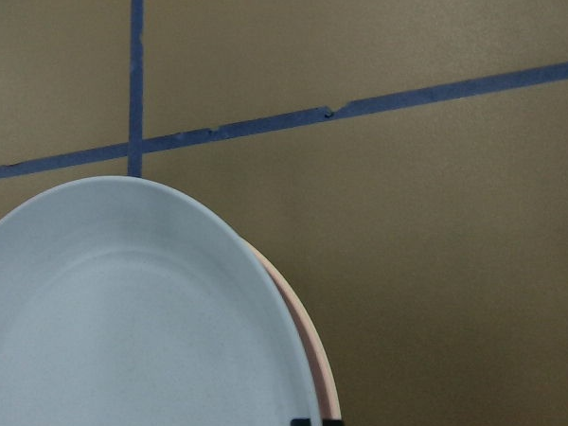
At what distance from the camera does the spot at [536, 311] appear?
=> 21.2 cm
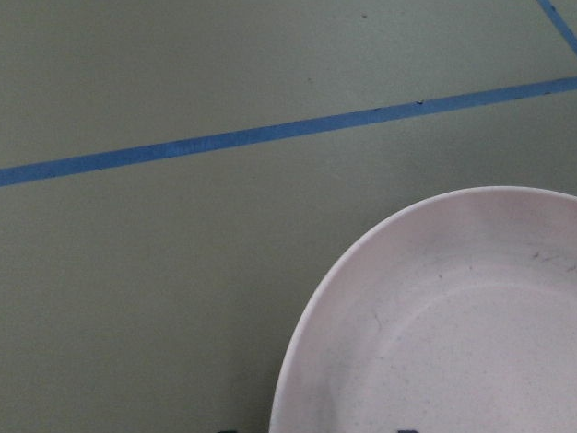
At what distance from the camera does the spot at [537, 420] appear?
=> 17.7 cm
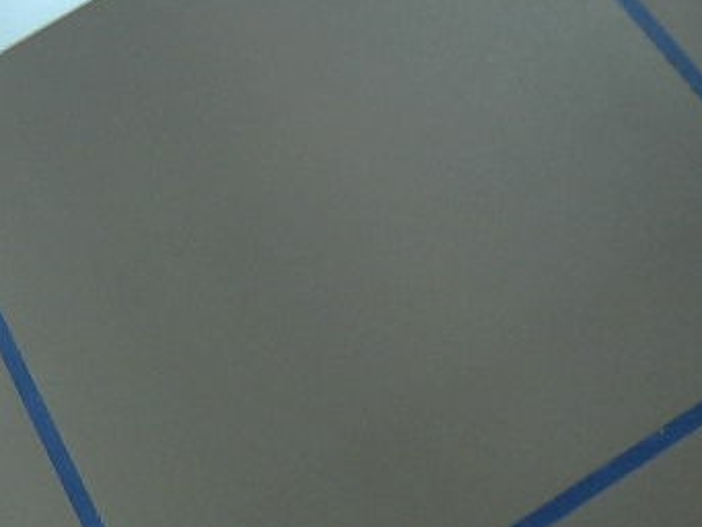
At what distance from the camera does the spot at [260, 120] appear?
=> 57.1 cm
